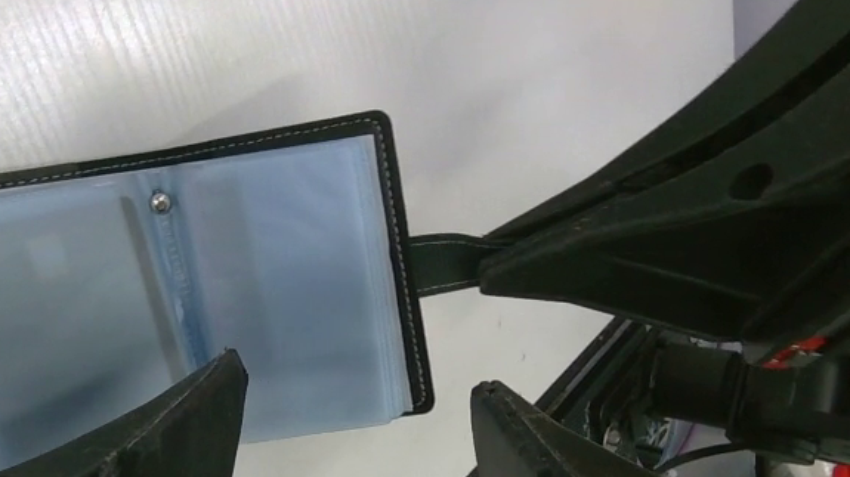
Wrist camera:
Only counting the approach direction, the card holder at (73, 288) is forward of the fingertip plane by 0.031m.
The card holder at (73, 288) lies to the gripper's left.
